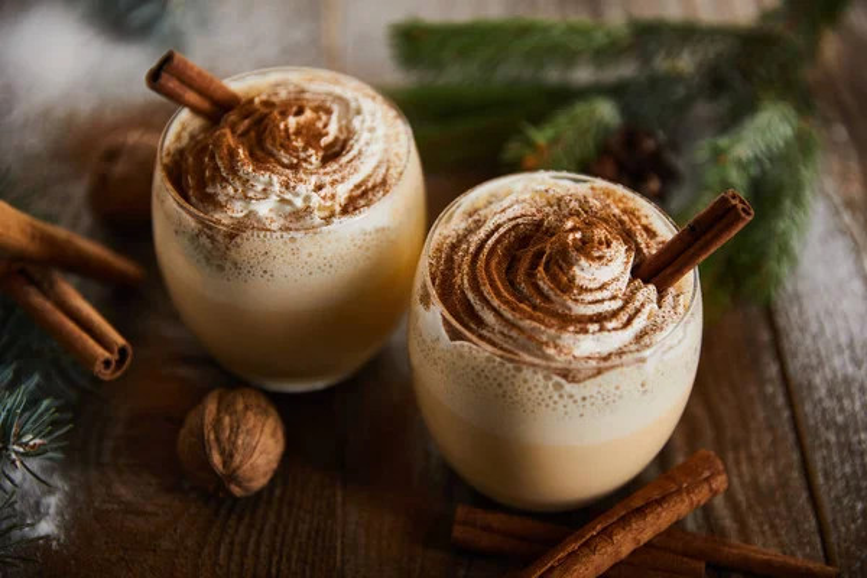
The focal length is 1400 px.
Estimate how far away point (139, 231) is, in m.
0.568
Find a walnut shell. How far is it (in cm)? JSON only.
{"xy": [231, 441], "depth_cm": 45.8}
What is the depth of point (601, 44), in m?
0.605
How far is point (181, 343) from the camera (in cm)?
52.8
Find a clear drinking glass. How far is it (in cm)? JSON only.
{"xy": [545, 399], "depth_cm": 41.2}
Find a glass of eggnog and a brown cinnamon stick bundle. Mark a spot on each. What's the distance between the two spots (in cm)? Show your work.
Glass of eggnog: at (551, 340), depth ≈ 40.9 cm
Brown cinnamon stick bundle: at (695, 240), depth ≈ 41.6 cm
Offset across the image ≈ 5.3 cm
Depth offset = 41.6 − 40.9 = 0.7 cm
Distance = √(offset across the image² + depth offset²) = √(5.3² + 0.7²) = 5.3 cm
